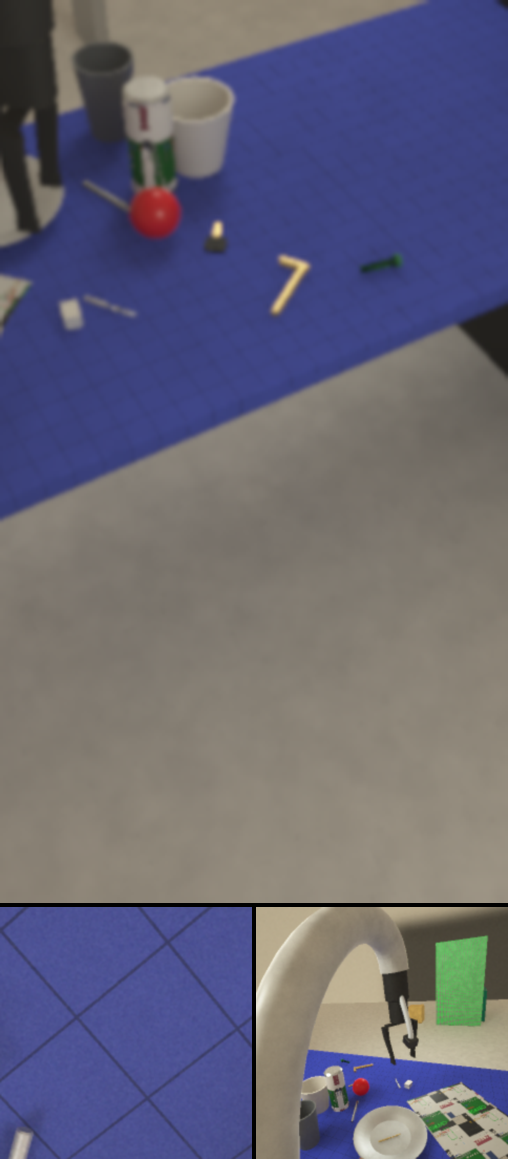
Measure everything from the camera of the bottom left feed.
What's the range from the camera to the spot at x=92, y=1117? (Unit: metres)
The depth is 0.211 m.
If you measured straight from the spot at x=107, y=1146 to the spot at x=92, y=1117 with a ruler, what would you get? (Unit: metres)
Looks like 0.010 m.
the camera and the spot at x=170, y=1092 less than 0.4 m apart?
yes
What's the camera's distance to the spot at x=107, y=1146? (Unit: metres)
Roughly 0.214 m from the viewpoint.
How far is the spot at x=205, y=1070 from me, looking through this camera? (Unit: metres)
0.211 m or so.
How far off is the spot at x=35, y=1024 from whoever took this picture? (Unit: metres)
0.202 m.
